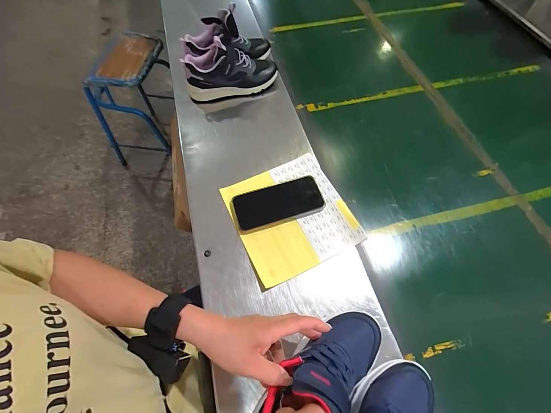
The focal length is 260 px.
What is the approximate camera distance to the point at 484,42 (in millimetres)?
876

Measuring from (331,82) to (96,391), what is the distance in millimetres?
1205

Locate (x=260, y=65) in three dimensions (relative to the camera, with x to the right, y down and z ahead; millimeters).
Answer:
(-36, -333, 619)

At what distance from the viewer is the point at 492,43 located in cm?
87.0

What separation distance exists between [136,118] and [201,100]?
3.253 feet

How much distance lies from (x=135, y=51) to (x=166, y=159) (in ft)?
1.58

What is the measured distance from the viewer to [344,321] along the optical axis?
0.36 m

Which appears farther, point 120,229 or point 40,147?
point 40,147

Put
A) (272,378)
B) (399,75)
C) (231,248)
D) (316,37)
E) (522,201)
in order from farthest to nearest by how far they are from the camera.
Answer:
1. (399,75)
2. (316,37)
3. (522,201)
4. (231,248)
5. (272,378)

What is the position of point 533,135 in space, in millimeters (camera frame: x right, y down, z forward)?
(1029, -282, 1051)

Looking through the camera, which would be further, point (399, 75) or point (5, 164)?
point (5, 164)

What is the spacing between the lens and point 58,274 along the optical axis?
287 mm

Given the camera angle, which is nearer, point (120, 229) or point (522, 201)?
point (522, 201)

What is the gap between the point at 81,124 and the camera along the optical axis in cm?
145.3

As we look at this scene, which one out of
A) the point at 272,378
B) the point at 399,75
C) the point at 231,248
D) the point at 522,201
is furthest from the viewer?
the point at 399,75

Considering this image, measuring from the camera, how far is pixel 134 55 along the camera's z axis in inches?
45.14

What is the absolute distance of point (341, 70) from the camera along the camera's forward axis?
1.07 m

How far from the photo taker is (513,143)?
110.5 cm

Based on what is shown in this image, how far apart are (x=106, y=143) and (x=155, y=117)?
284 millimetres

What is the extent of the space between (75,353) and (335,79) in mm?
1190

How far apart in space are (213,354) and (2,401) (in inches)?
6.45

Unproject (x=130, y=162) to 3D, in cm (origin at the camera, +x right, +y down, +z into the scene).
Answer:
(-74.7, -22.8, 135.3)

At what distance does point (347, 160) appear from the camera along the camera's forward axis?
0.64 meters
